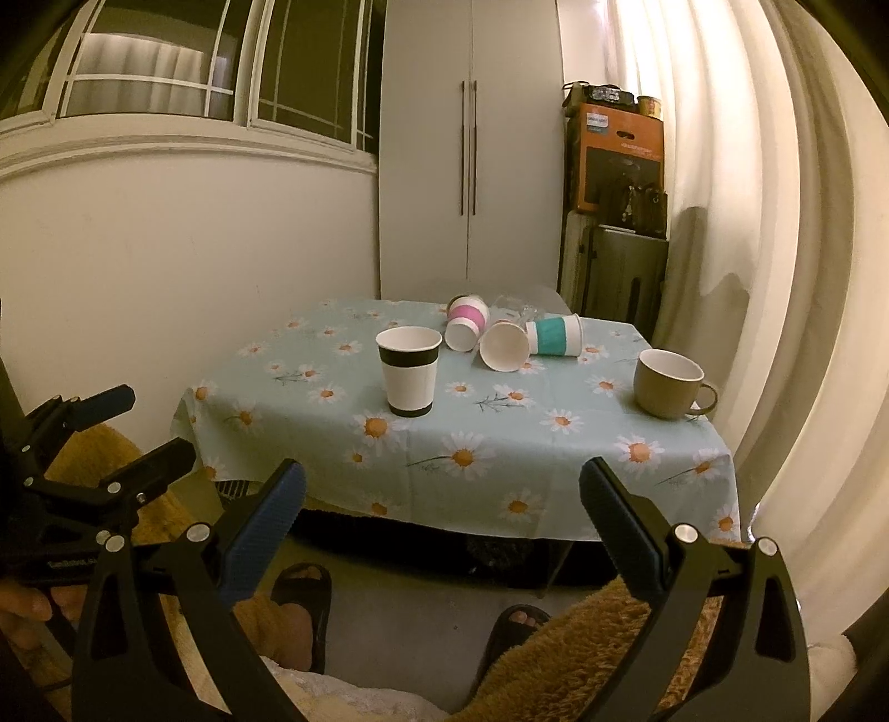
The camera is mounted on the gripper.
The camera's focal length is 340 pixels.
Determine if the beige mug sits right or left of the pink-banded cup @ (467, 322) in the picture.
Right.
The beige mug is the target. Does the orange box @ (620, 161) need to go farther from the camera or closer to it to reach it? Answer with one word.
Closer.
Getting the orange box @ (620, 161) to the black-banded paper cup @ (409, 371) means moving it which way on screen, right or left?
Left.
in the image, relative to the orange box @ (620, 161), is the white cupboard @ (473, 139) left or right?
Left.
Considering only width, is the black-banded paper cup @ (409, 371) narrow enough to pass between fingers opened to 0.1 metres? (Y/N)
Y.
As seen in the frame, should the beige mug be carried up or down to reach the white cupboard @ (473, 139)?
Up.
